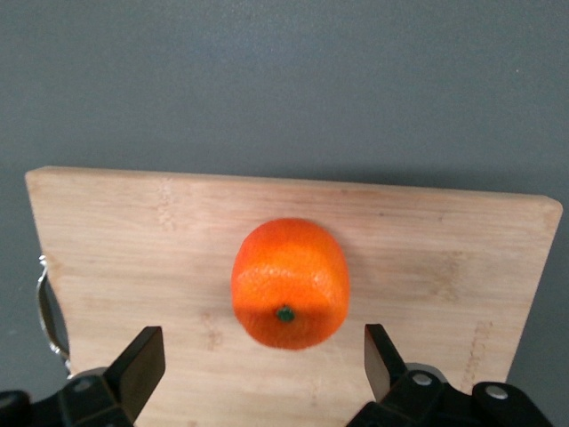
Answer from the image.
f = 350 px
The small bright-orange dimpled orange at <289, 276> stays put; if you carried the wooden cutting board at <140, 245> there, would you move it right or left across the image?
Right

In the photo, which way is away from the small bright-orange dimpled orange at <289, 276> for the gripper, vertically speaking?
Down

